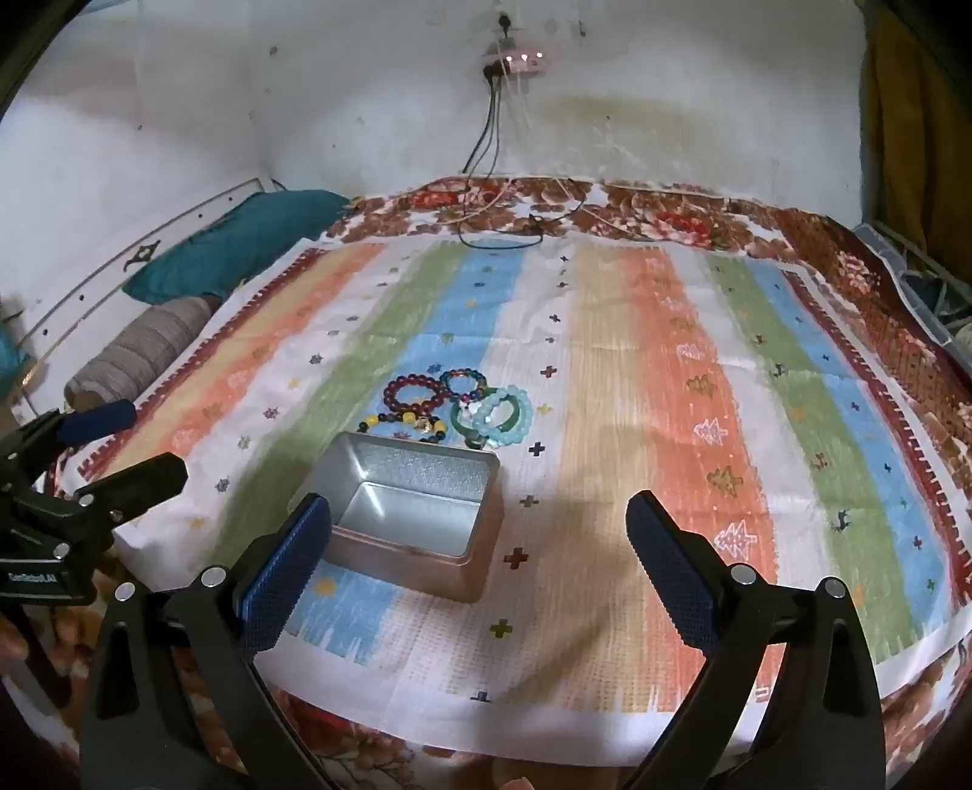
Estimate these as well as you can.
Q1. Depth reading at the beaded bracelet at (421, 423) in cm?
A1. 40 centimetres

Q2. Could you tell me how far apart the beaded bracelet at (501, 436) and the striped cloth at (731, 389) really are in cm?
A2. 29 centimetres

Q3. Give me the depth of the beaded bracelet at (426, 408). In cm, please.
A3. 41 centimetres

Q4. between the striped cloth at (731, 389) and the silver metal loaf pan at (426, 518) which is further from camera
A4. the striped cloth

